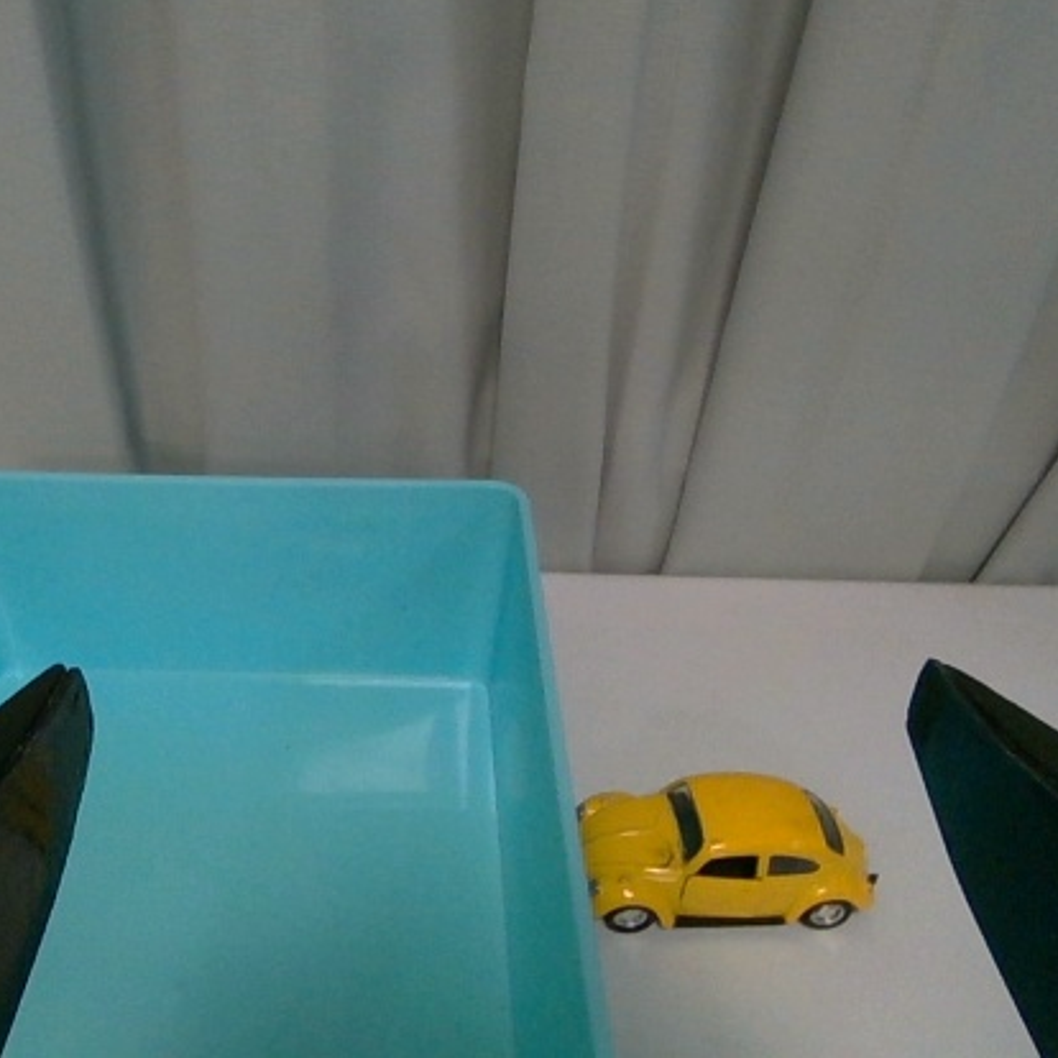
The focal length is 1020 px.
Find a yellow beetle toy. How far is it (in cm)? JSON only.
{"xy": [724, 852], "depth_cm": 33.9}
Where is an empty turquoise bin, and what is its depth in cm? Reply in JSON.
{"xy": [535, 704], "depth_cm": 32.2}
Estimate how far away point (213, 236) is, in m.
0.419
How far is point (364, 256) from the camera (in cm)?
42.7
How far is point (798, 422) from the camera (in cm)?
46.7
